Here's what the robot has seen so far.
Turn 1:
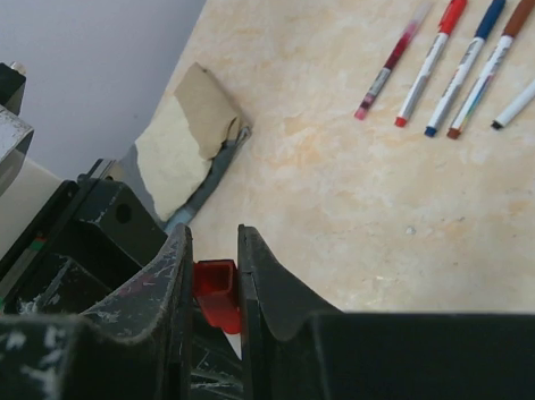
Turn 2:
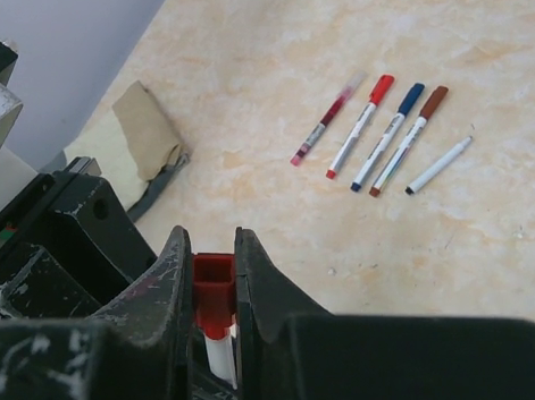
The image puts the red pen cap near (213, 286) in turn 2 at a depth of 12.3 cm.
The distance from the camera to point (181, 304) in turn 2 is 8.9 cm.
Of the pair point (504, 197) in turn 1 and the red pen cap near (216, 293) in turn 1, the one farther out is point (504, 197) in turn 1.
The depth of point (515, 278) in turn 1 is 34.4 cm.
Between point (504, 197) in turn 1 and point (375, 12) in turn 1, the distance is 26.9 cm.
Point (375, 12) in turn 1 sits 51.3 cm from the camera.
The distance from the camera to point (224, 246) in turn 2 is 53.0 cm.
